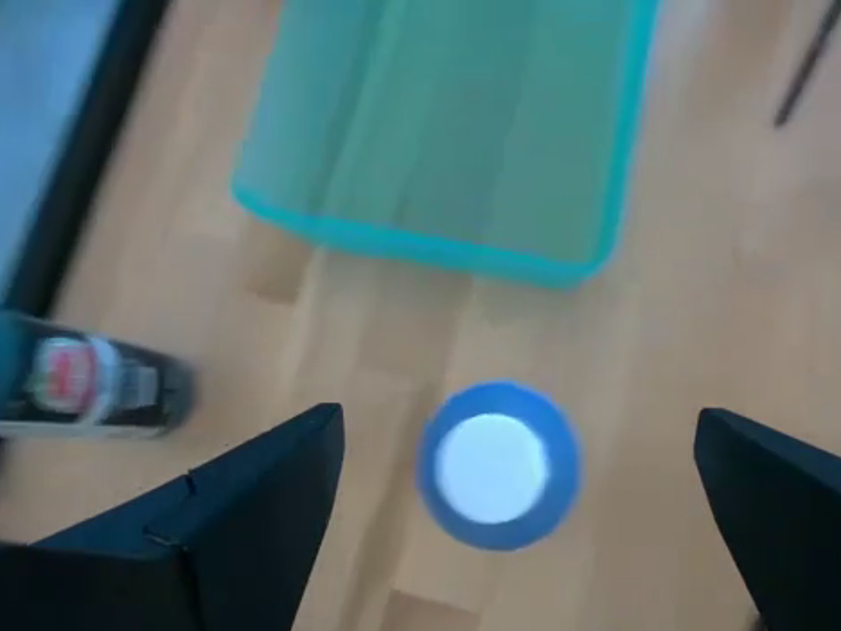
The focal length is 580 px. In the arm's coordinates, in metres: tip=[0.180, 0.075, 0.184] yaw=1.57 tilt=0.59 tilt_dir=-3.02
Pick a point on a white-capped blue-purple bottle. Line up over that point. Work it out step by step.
White-capped blue-purple bottle: at (496, 462)
Going straight down, the gripper lands at: (516, 440)
Error right in the image ~ -0.005 m
Error up in the image ~ -0.006 m
Image right, in the arm's axes = (cos(yaw), sin(yaw)) = (cos(1.57), sin(1.57)) = (0.001, 1.000)
Image up, in the arm's axes = (-sin(yaw), cos(yaw)) = (-1.000, 0.001)
Move = error right * image right + error up * image up = -0.005 * (0.001, 1.000) + (-0.006) * (-1.000, 0.001) = (0.006, -0.005) m
Target = tip + move = (0.180, 0.075) + (0.006, -0.005) = (0.186, 0.070) m
Distance to move = sqrt(0.006**2 + (-0.005)**2) = 0.008 m
Lined up already (within 0.02 m)? 0.008 < 0.02, so yes
